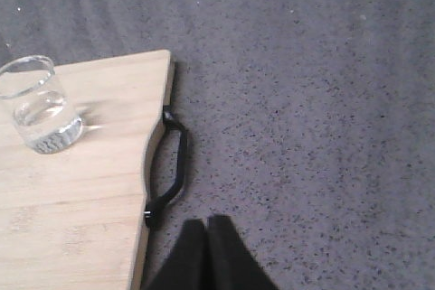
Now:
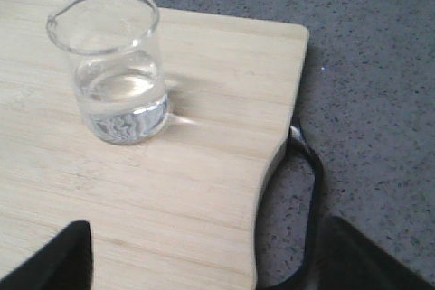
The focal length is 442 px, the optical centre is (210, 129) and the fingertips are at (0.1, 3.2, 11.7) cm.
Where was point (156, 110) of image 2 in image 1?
[73, 126]
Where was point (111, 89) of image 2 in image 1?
[39, 118]
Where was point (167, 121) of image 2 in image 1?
[83, 131]
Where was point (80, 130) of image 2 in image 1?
[27, 152]
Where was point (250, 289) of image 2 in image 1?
[143, 200]
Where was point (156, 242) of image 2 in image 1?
[84, 195]
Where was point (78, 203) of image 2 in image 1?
[33, 191]
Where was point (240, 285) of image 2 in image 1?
[136, 200]
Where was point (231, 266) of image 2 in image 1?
[130, 193]
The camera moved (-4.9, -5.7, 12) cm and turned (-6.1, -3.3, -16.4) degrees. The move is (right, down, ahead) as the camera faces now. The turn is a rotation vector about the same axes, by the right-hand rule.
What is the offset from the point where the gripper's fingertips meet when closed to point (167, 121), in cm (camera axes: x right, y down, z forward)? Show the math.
Same point in image 1: (83, 131)
Lens distortion: small
With the camera's turn undone = (83, 131) rotated by (6.1, 3.3, 16.4) degrees = (120, 52)
Parallax in y = 52 - 121 = -69 px
Pixels from centre = 52 - 129 = -77 px
Depth = (focal length * move down - pixels from centre * move ahead) / parallax = (442 * (-5.7) - (-77) * 12) / (-69) = (-2519.4 - (-924)) / (-69) = -1595.4 / (-69) = 23.1 cm
Right of the camera = (x - centre x) * depth / focal length = (167 - 210) * 23.1 / 442 = -2.2 cm
Down from the camera = (y - centre y) * depth / focal length = (121 - 129) * 23.1 / 442 = -0.4 cm
From the fingertips = (right, down, depth) - fingertips = (-2.2, -0.4, 23.1) - (0.1, 3.2, 11.7) = (-2.3, -3.6, 11.4) cm
If I closed now, would that point be between the fingertips? no
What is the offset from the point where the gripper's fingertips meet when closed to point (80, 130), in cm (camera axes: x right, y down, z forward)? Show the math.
Same point in image 1: (27, 152)
Lens distortion: small
With the camera's turn undone = (27, 152) rotated by (6.1, 3.3, 16.4) degrees = (62, 57)
Parallax in y = 57 - 130 = -73 px
Pixels from centre = 57 - 129 = -72 px
Depth = (focal length * move down - pixels from centre * move ahead) / parallax = (442 * (-5.7) - (-72) * 12) / (-73) = (-2519.4 - (-864)) / (-73) = -1655.4 / (-73) = 22.7 cm
Right of the camera = (x - centre x) * depth / focal length = (80 - 210) * 22.7 / 442 = -6.7 cm
Down from the camera = (y - centre y) * depth / focal length = (130 - 129) * 22.7 / 442 = 0.1 cm
From the fingertips = (right, down, depth) - fingertips = (-6.7, 0.1, 22.7) - (0.1, 3.2, 11.7) = (-6.8, -3.1, 11.0) cm
If I closed now, would that point be between the fingertips? no
